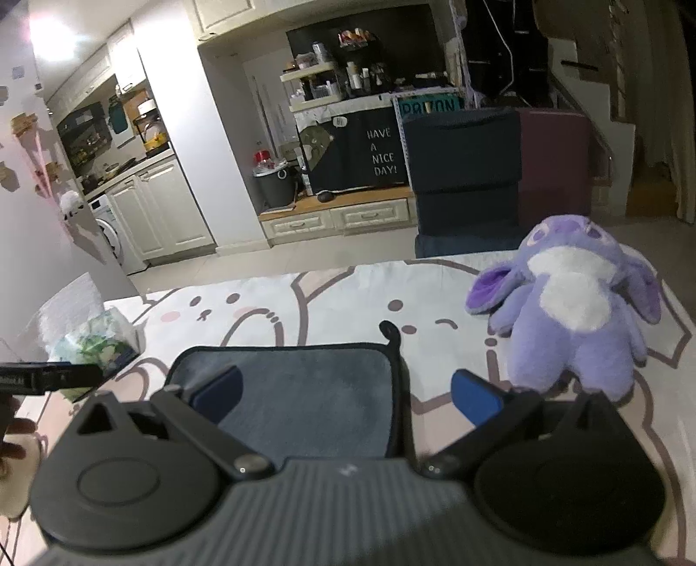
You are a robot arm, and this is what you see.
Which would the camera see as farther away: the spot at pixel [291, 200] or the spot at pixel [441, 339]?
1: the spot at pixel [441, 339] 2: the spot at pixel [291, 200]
2
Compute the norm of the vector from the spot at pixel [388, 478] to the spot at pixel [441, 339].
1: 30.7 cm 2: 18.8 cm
1
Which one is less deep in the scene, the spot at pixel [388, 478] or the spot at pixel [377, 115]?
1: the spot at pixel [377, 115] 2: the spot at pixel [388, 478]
2
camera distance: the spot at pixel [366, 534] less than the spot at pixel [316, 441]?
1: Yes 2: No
1
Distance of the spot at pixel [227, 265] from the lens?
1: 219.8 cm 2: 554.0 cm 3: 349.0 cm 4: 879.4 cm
1
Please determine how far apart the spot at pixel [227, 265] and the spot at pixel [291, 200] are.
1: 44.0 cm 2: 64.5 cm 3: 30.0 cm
2
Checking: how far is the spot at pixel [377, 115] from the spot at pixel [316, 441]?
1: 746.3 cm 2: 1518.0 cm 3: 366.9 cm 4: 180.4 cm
4
